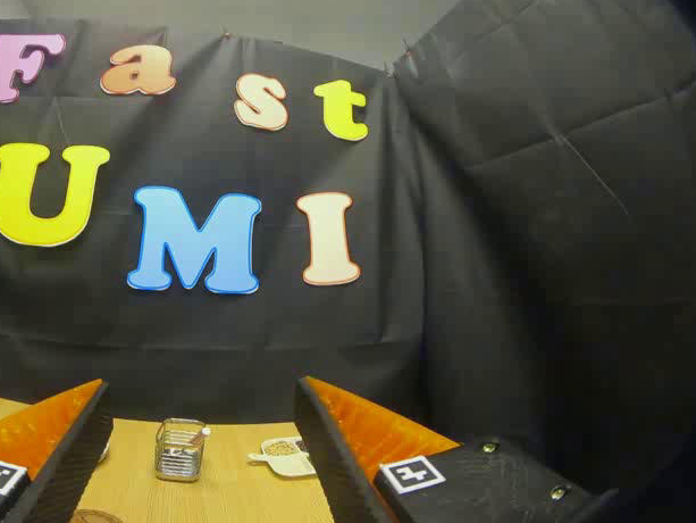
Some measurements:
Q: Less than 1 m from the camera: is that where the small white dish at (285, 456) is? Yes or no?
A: yes
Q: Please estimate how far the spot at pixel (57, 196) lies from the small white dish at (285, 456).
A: Looks like 0.815 m.
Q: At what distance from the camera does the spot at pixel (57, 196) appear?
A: Looks like 0.657 m.
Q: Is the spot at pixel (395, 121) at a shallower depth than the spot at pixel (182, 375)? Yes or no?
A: no
